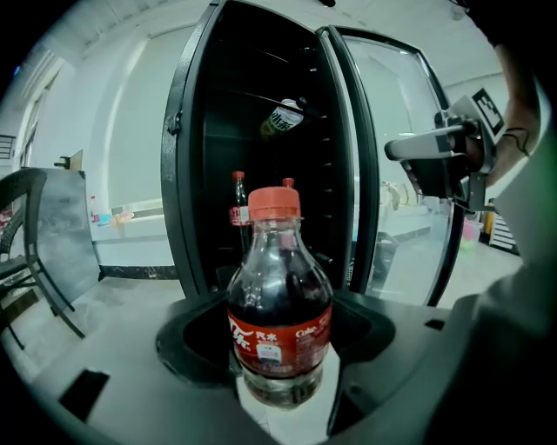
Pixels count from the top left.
(1) is there a soda bottle here
Return a boolean.
Solution: True
(2) Looking at this photo, what's the depth of the spot at (250, 303)? (in centimeters) Roughly is fine. Spell it out.
Solution: Eight centimetres
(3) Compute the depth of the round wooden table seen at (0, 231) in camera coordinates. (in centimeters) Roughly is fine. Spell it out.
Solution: Not in this picture
